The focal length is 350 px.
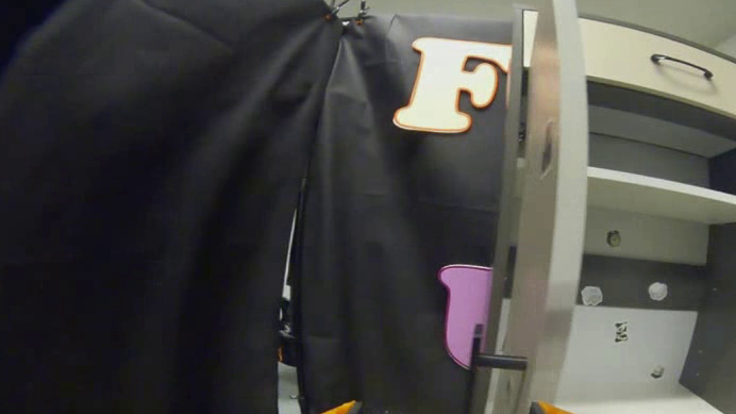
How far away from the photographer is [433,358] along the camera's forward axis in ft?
2.263

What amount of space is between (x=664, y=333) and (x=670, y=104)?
53.2 cm

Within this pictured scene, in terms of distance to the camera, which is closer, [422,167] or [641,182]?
[641,182]

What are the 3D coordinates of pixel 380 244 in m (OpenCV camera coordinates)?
(0.027, 0.095, 0.767)

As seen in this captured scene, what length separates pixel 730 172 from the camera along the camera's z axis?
15.32 inches

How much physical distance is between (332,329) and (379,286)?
0.519 feet

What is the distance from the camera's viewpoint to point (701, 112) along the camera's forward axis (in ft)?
1.028

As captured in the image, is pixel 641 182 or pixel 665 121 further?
pixel 665 121

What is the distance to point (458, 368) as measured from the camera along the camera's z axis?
66.5 centimetres

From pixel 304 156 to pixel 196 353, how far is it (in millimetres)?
520

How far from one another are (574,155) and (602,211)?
571 millimetres

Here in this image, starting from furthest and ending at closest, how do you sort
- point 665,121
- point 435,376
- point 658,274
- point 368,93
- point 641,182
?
1. point 368,93
2. point 435,376
3. point 658,274
4. point 665,121
5. point 641,182

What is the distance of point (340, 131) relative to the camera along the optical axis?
0.809 meters

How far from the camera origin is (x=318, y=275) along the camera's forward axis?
2.481 ft

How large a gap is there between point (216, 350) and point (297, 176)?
45.1 cm

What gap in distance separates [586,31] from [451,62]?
402 mm

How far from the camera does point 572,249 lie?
0.130m

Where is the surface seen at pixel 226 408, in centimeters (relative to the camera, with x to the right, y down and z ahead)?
(-33.7, 45.1, 56.3)

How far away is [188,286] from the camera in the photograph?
0.520 meters

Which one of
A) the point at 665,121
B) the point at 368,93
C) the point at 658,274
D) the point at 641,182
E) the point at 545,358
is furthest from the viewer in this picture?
the point at 368,93

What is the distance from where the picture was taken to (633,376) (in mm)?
465

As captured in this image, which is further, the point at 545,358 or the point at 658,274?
the point at 658,274

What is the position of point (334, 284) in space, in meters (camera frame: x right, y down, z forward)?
(-0.080, 0.195, 0.750)
